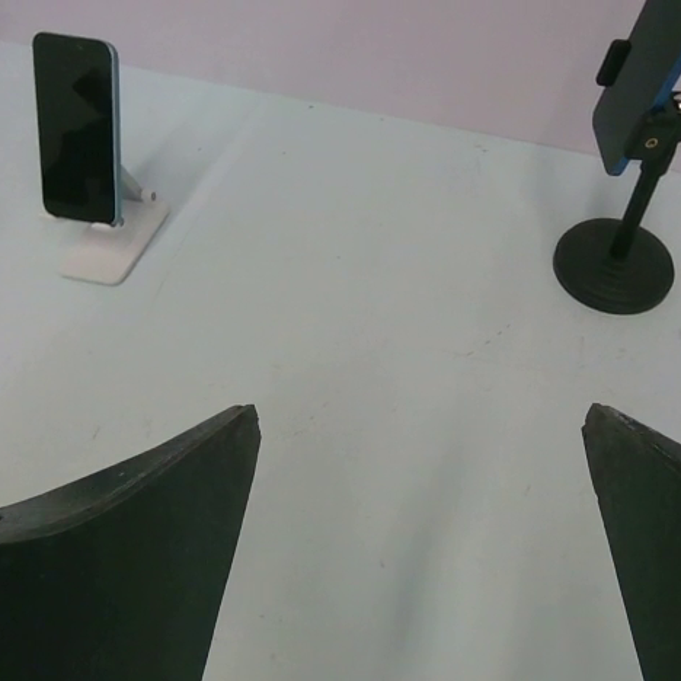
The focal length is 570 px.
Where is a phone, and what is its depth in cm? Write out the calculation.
Location: (76, 69)
Endpoints: (75, 36), (78, 218)
Size in the image = √((78 − 75)² + (218 − 36)²) = 182 px
Actual size ≈ 14.2 cm
Distance from the camera = focal length × actual size ÷ size in the image = 570 × 14.2 ÷ 182 = 44.5 cm
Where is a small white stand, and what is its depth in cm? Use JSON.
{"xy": [102, 258], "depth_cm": 53.1}
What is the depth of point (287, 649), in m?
0.351
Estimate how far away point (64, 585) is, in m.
0.071
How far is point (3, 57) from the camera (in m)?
0.736
